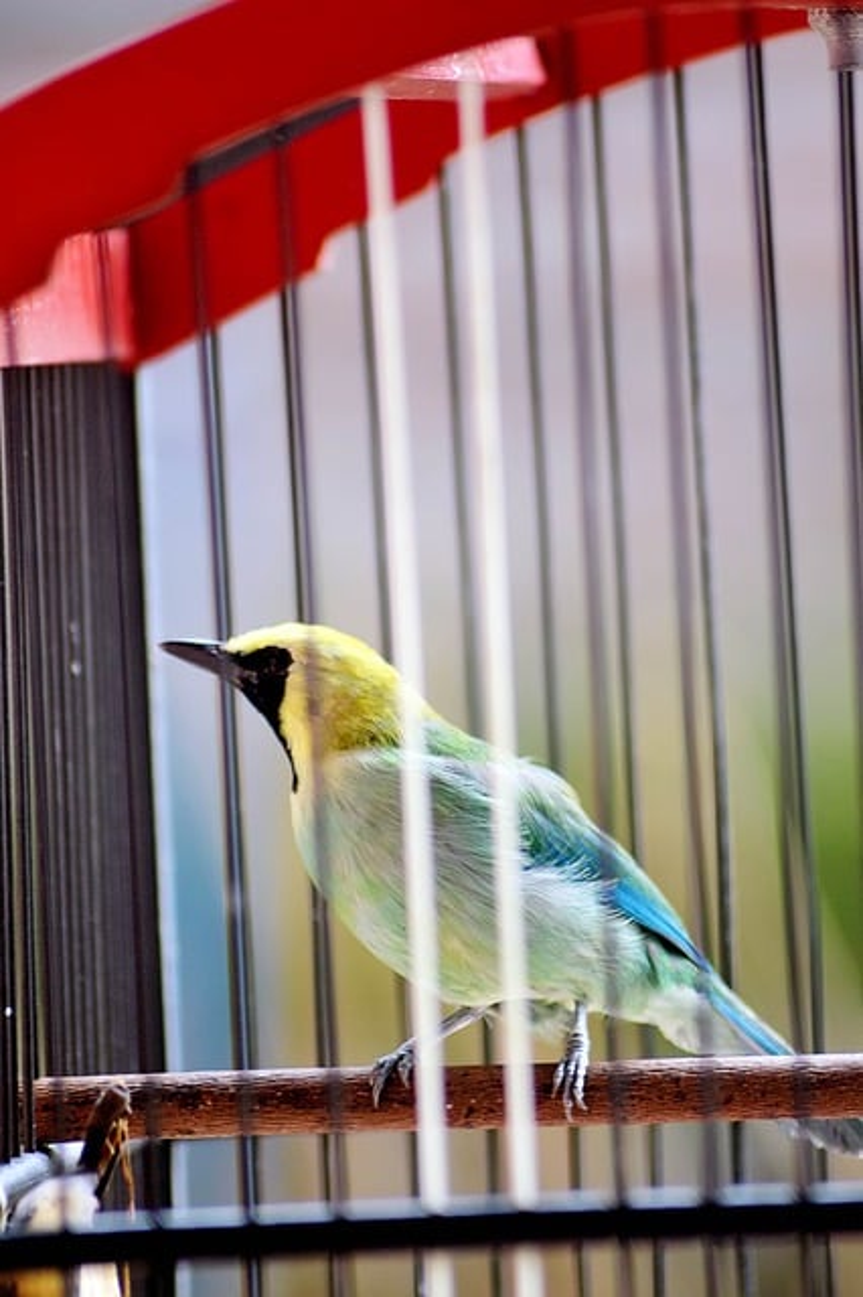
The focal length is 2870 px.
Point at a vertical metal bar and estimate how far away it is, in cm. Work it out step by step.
Pixel: (787, 604)
Edges: (754, 45), (803, 1042)
Span in the image = sqrt((803 - 754)^2 + (1042 - 45)^2) = 998 px
True span: about 18.8 cm
Distance from the camera = focal length * true span / span in the image = 2870 * 18.8 / 998 = 54.1 cm
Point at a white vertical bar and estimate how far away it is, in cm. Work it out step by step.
Pixel: (499, 665)
Edges: (466, 82), (531, 1289)
Span in the image = sqrt((531 - 466)^2 + (1289 - 82)^2) = 1209 px
True span: about 23.4 cm
Distance from the camera = focal length * true span / span in the image = 2870 * 23.4 / 1209 = 55.5 cm
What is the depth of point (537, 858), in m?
0.64
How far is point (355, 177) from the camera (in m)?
0.61
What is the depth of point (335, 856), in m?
0.62
